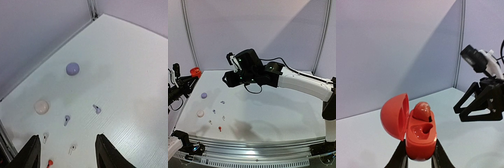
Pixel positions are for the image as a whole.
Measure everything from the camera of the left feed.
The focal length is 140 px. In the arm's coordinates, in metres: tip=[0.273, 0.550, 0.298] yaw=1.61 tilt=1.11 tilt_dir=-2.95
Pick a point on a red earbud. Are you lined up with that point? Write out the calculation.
Red earbud: at (50, 162)
Going straight down, the gripper lands at: (100, 153)
Error right in the picture ≈ -0.143 m
Error up in the picture ≈ -0.020 m
Picture right, in the arm's axes = (cos(yaw), sin(yaw)) = (cos(1.61), sin(1.61)) = (-0.039, 0.999)
Picture up, in the arm's axes = (-sin(yaw), cos(yaw)) = (-0.999, -0.039)
Move = error right · picture right + error up · picture up = -0.143 · (-0.039, 0.999) + (-0.020) · (-0.999, -0.039) = (0.026, -0.142) m
Goal = tip + move = (0.273, 0.550) + (0.026, -0.142) = (0.299, 0.408) m
Distance to move = √(0.026² + (-0.142)²) = 0.144 m
Lined up (within 0.02 m)? 0.144 ≥ 0.02, so no
